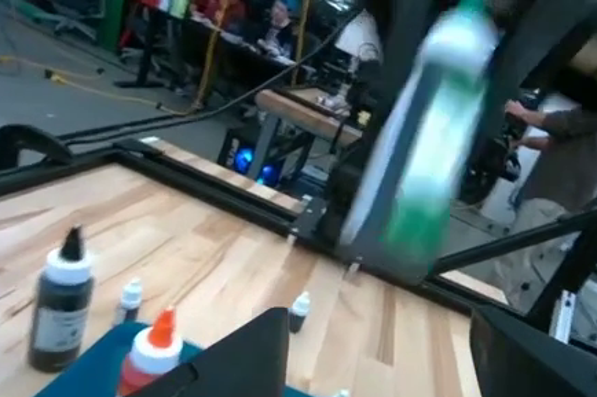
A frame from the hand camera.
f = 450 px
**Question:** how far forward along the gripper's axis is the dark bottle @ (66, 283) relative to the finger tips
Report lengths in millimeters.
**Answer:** approx. 183 mm

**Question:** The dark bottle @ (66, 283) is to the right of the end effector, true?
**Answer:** no

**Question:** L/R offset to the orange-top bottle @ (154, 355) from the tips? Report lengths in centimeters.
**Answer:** 12.1 cm left

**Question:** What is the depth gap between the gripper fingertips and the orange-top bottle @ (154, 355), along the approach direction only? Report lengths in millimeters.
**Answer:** approx. 128 mm

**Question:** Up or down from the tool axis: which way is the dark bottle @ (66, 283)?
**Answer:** down

